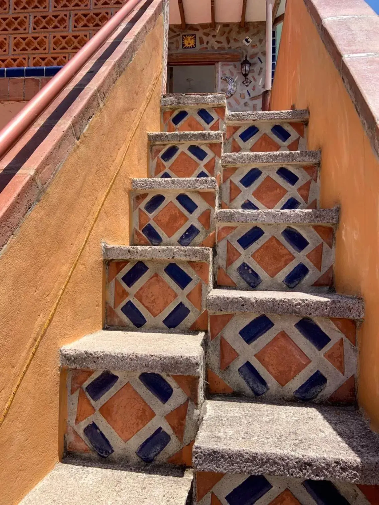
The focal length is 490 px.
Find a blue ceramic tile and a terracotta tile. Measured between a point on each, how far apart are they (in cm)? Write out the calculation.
Blue ceramic tile: pixel (153, 446), depth ≈ 103.0 cm
Terracotta tile: pixel (127, 412), depth ≈ 105.1 cm
Gap in the image plane ≈ 8.6 cm
Depth gap = 105.1 − 103.0 = 2.1 cm
Straight-line distance = √(gap in the image plane² + depth gap²) = √(8.6² + 2.1²) = 8.9 cm
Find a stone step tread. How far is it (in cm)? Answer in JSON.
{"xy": [285, 304], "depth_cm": 110.7}
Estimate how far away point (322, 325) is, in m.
1.111
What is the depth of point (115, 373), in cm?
106.3
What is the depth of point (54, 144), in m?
1.040
